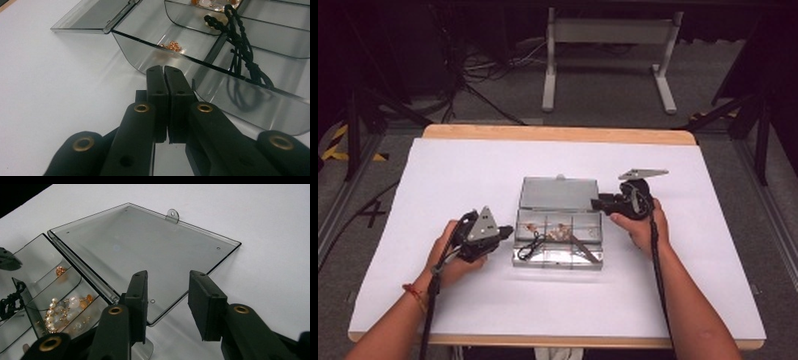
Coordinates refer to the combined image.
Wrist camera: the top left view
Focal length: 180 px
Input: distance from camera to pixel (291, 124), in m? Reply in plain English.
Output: Maybe 0.088 metres.
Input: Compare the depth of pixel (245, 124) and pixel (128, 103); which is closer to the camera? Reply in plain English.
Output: Pixel (245, 124) is the nearer one.
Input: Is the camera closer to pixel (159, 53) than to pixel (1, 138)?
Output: Yes
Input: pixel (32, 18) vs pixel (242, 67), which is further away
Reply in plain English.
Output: The more distant is pixel (32, 18).
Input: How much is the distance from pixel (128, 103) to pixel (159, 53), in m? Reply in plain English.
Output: They're about 0.055 metres apart.
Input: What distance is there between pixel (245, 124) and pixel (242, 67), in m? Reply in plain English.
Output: 0.043 metres
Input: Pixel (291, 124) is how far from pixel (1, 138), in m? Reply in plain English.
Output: It comes to 0.206 metres.
